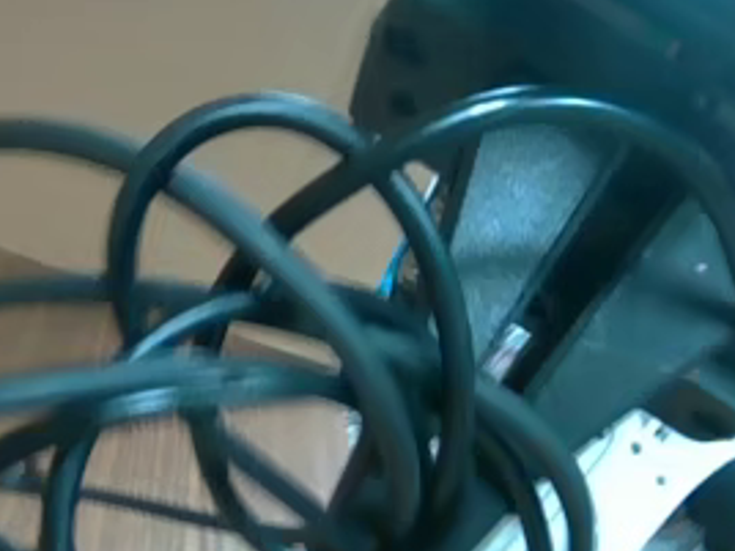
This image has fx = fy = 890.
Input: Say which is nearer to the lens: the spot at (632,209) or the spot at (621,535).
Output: The spot at (632,209)
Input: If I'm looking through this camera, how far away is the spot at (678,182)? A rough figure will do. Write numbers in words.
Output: Thirteen centimetres
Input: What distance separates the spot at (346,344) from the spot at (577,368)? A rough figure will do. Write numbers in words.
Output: Three centimetres
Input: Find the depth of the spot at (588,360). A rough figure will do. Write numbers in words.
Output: Twelve centimetres
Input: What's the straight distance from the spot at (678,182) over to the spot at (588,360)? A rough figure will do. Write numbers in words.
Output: Three centimetres
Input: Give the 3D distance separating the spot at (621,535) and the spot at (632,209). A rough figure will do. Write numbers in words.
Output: Thirty-five centimetres
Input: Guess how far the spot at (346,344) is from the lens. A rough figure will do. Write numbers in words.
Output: Eleven centimetres
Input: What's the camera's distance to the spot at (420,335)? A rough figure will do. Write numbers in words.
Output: Thirteen centimetres
